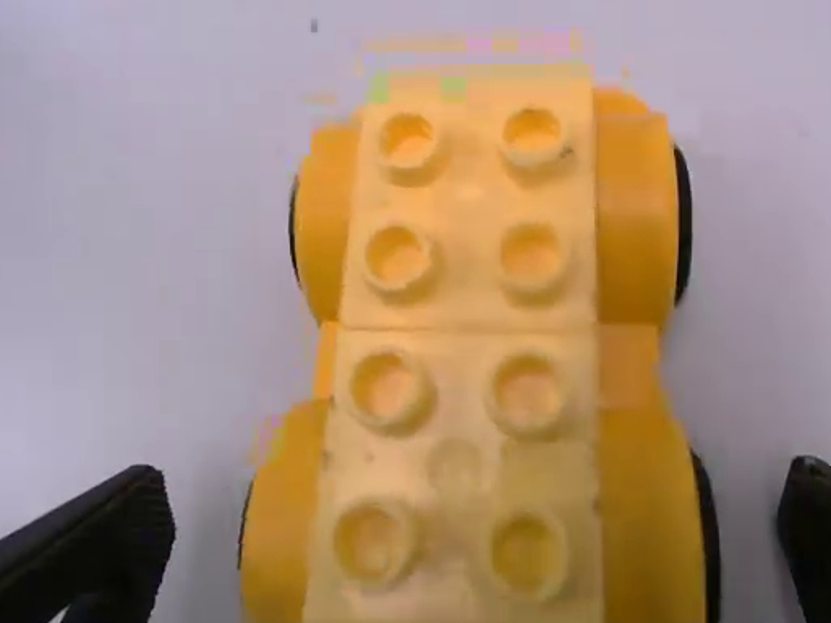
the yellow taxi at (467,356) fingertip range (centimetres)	3.4
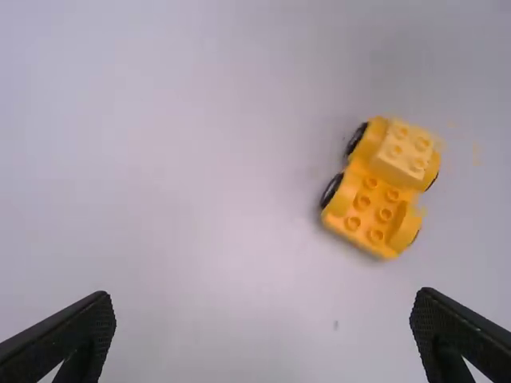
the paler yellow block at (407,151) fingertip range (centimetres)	15.0
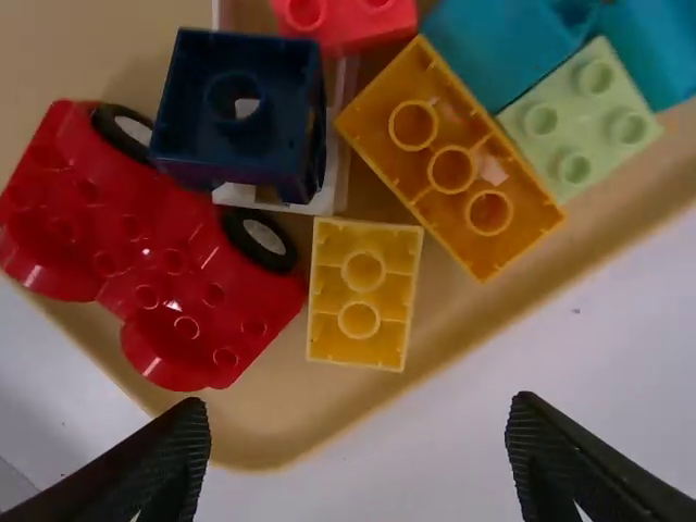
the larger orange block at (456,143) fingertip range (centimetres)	7.6
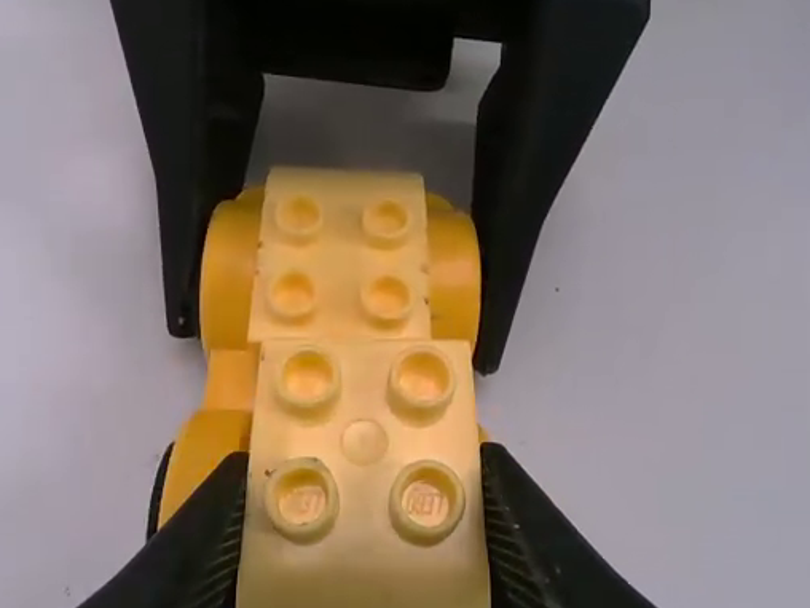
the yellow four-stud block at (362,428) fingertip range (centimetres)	1.4
